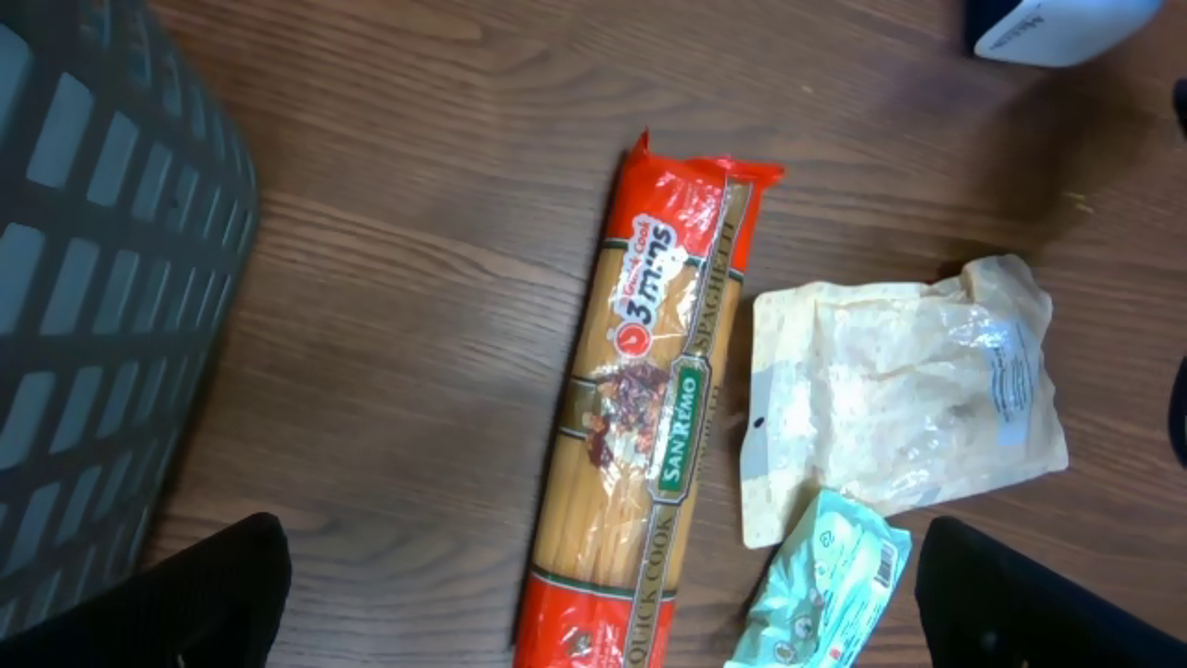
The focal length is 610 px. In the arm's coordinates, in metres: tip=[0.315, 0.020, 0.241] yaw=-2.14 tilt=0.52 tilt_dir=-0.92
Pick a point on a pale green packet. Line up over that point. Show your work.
Pale green packet: at (835, 574)
Going straight down, the gripper lands at: (507, 407)
Offset right in the picture ≈ 0.186 m
Offset up in the picture ≈ -0.094 m
Picture right, in the arm's axes = (cos(yaw), sin(yaw)) = (cos(-2.14), sin(-2.14)) = (-0.539, -0.842)
Picture up, in the arm's axes = (-sin(yaw), cos(yaw)) = (0.842, -0.539)
Move = offset right * picture right + offset up * picture up = 0.186 * (-0.539, -0.842) + (-0.094) * (0.842, -0.539) = (-0.179, -0.106) m
New position = tip + move = (0.315, 0.020) + (-0.179, -0.106) = (0.136, -0.086) m
Length of the move = sqrt((-0.179)^2 + (-0.106)^2) = 0.208 m
Lined up before the move (within 0.02 m)? 0.208 >= 0.02, so no
